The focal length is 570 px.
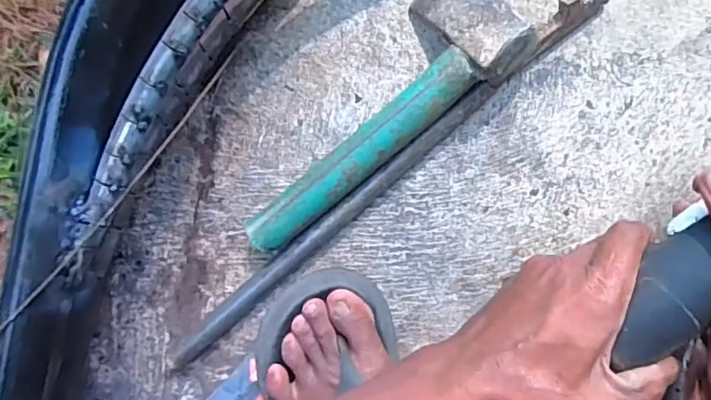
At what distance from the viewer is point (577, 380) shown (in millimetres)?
281

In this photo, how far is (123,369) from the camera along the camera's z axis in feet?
1.679

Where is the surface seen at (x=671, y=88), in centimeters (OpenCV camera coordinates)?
(24.7, -8.7, 42.6)

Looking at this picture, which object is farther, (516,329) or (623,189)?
(623,189)

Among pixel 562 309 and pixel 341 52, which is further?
pixel 341 52

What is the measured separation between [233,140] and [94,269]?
0.145 m

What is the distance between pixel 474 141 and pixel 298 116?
144 mm

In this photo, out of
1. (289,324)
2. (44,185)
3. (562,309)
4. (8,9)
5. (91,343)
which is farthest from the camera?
(8,9)

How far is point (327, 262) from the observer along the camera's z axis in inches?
18.76

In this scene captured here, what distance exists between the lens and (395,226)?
1.532ft

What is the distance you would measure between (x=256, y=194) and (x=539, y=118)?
238 millimetres

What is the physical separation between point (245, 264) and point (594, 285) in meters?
0.294

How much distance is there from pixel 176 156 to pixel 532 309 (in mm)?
317

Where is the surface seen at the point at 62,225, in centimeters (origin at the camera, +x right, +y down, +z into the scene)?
(-19.9, 1.6, 40.6)

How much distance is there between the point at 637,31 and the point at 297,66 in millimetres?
270

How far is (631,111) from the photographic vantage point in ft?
1.418

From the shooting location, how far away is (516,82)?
17.30 inches

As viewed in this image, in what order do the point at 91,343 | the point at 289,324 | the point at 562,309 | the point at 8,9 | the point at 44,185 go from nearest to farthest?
1. the point at 562,309
2. the point at 44,185
3. the point at 289,324
4. the point at 91,343
5. the point at 8,9

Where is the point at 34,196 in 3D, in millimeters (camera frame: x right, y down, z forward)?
(-216, -3, 402)

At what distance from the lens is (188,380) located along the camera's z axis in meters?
0.507

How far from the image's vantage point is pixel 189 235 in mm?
489

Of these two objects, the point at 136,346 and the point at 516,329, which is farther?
the point at 136,346

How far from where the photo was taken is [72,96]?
1.288ft
